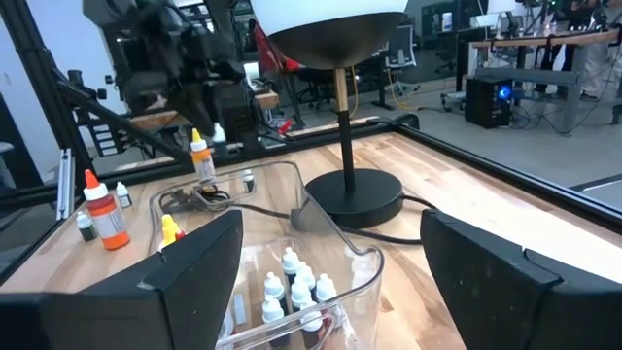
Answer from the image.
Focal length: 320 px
| fingertips → the orange-capped bottle located at (102, 208) (mm) | 447 |
